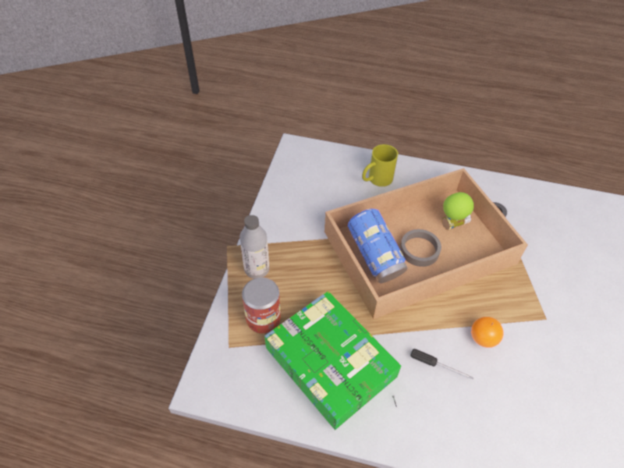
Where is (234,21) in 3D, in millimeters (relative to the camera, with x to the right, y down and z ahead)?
(-454, -1244, 3153)

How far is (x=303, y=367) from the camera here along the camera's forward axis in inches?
40.59

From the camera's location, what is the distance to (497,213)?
1.262 m

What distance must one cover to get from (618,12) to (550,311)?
311.4 centimetres

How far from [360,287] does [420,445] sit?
34.1 cm

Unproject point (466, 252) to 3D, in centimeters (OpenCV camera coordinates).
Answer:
(36.5, 4.3, 127.5)

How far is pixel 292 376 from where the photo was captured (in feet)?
3.485

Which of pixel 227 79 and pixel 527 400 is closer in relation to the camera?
pixel 527 400

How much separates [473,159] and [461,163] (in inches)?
2.79

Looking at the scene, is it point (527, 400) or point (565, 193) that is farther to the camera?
point (565, 193)

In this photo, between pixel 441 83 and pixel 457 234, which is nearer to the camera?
pixel 457 234

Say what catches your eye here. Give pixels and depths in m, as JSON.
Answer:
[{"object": "box", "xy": [332, 359], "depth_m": 1.043}, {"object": "mug", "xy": [381, 169], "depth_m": 1.356}]

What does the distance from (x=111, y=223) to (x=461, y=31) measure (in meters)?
2.340

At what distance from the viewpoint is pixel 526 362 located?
1.110 meters

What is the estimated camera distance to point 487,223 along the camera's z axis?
1311 millimetres

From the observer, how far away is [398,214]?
134.4cm

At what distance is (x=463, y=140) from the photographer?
8.775 feet

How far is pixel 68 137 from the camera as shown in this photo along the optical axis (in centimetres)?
263.2
